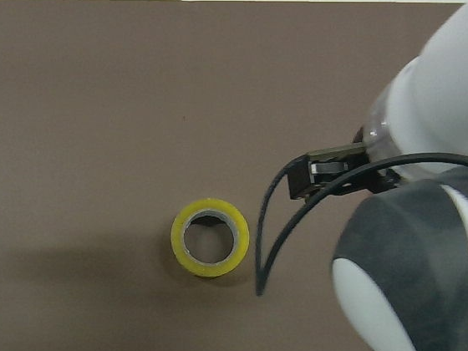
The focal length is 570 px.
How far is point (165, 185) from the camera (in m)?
0.868
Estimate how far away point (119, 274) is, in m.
0.852
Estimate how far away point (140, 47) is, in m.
0.889
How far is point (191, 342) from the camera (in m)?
0.842
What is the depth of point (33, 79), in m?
0.886
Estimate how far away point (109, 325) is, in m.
0.844
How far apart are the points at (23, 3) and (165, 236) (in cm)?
43.0
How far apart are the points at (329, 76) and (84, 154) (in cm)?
39.6
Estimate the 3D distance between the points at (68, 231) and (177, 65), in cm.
30.7
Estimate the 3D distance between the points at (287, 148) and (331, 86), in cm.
11.9
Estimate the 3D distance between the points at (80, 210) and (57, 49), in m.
0.254
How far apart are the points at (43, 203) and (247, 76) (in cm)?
37.1
